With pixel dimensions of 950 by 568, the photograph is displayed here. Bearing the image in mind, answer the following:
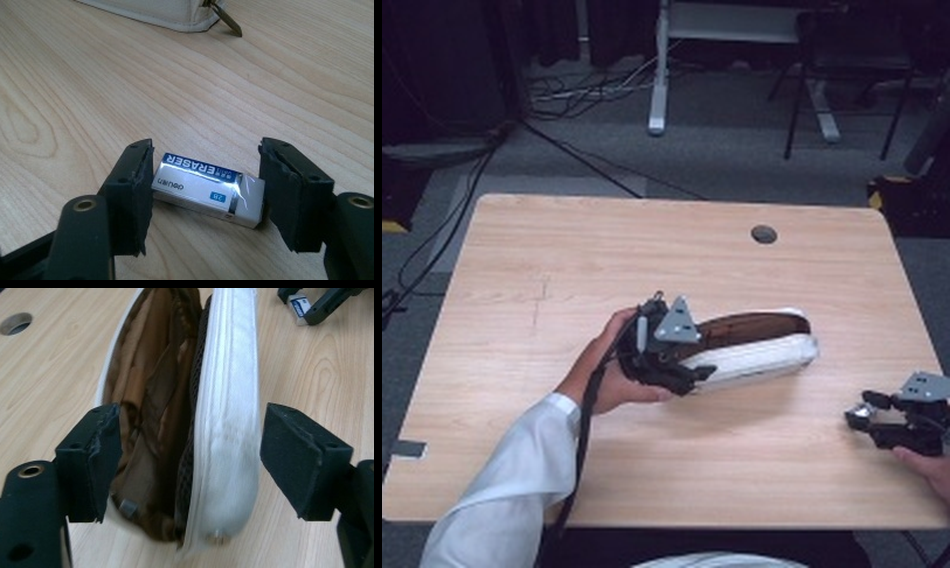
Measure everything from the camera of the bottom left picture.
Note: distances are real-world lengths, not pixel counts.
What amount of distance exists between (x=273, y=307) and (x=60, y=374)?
26.5 centimetres

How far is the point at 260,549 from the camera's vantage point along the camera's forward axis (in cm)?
17.8

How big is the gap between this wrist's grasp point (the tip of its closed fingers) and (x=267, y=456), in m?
0.037

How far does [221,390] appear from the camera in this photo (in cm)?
11.9

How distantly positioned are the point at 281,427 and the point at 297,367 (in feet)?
0.618

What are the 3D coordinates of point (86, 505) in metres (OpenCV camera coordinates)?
(-0.031, 0.024, 0.076)

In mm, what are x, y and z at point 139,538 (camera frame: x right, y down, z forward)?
(-36, 82, 187)

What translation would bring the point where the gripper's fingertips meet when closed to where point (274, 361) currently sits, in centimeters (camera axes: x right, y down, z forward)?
(9.1, -6.5, 15.7)

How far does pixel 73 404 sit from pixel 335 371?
0.264m

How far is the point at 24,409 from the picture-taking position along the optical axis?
26.3 cm

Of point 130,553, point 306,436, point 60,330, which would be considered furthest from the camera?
point 60,330

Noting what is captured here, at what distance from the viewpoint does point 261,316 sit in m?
0.304

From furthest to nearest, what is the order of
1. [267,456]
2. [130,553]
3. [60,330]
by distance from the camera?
[60,330] > [130,553] > [267,456]

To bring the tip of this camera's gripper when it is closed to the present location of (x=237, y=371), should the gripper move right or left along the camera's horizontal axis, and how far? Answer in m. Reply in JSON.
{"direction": "right", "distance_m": 0.025}

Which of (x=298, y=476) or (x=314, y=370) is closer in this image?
(x=298, y=476)

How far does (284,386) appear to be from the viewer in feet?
0.809

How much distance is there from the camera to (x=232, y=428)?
9.9 centimetres

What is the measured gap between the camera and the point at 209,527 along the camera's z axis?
0.360 ft

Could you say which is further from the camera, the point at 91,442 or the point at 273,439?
the point at 273,439

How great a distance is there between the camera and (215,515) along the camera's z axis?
10.6 cm

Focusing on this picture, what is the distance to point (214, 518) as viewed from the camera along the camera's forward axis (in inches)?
4.23

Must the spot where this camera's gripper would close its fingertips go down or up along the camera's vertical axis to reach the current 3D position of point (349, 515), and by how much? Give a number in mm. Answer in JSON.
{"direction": "down", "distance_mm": 29}

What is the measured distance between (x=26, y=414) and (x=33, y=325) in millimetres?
157

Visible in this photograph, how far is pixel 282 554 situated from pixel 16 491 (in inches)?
6.78

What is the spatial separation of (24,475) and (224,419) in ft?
0.229

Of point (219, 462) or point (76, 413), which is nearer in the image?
point (219, 462)

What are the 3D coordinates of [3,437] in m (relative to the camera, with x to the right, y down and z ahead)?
(-0.185, 0.010, 0.246)
